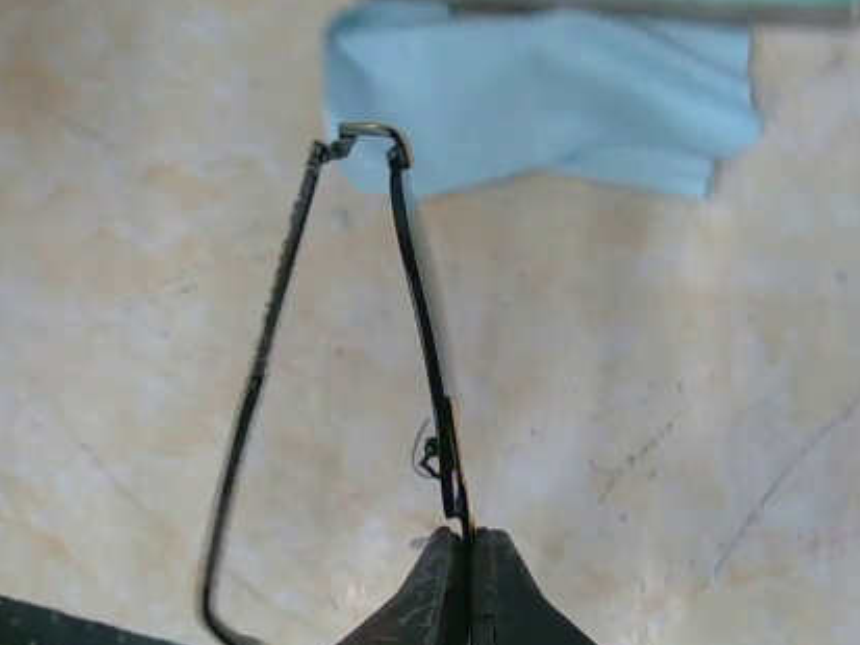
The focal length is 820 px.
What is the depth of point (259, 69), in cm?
29.0
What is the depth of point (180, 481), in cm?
31.1
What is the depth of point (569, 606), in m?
0.26
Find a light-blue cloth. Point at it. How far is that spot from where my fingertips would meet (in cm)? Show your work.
Where the fingertips would meet: at (477, 544), depth ≈ 14.9 cm
Light-blue cloth: at (634, 102), depth ≈ 24.0 cm
Forward = object depth - fingertip depth = 24.0 - 14.9 = 9.1 cm
Right of the fingertips ≈ 4.4 cm
Down from the fingertips ≈ -11.8 cm
Straight-line distance = √(forward² + right² + down²) = √(9.1² + 4.4² + (-11.8)²) = 15.5 cm
